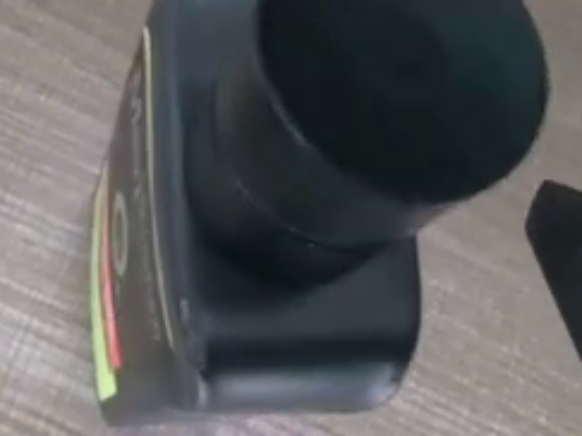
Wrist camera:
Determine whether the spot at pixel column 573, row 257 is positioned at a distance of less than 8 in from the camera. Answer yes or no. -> Yes
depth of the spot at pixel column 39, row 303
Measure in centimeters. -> About 18.7 cm
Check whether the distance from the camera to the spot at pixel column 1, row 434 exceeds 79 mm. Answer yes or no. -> Yes
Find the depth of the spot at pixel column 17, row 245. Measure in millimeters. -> About 189 mm
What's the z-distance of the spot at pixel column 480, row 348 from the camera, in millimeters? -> About 230 mm
